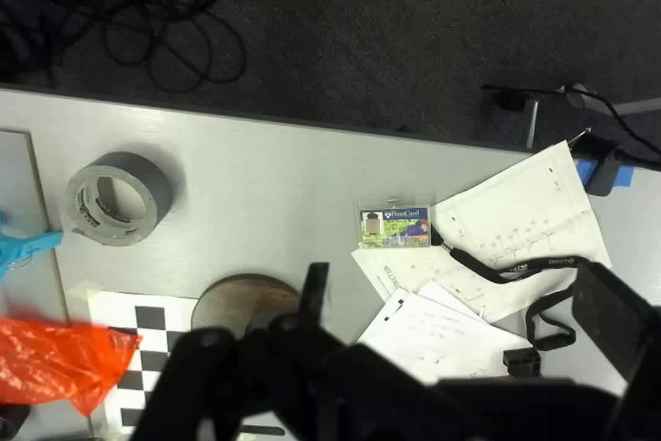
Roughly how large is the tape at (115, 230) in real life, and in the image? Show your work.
Physical size: about 11.2 cm
Edges: (98, 242), (136, 155)
Size in pixels = sqrt((136 - 98)^2 + (242 - 155)^2) = 95 px
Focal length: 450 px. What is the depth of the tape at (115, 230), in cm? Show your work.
Distance from the camera = focal length * physical size / size in pixels = 450 * 11.2 / 95 = 53.1 cm
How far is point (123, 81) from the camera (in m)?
1.209
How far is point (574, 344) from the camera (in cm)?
67.9
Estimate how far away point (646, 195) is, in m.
0.581
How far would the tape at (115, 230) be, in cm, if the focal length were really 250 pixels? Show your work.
Distance from the camera = focal length * physical size / size in pixels = 250 * 11.2 / 95 = 29.5 cm
